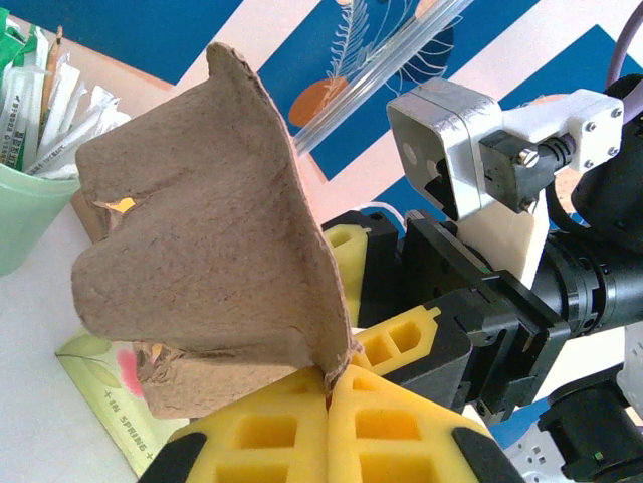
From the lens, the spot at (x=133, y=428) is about 37.8 cm away.
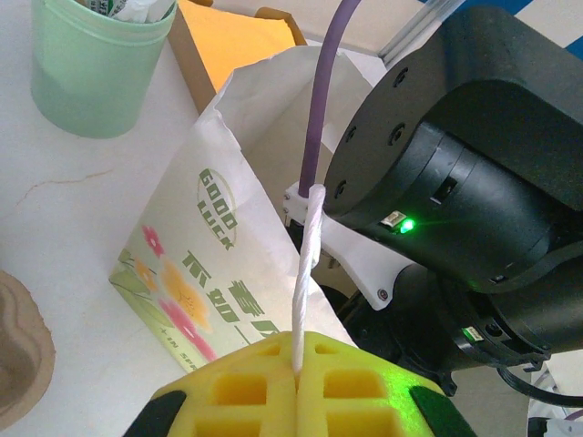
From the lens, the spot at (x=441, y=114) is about 8.4 cm away.
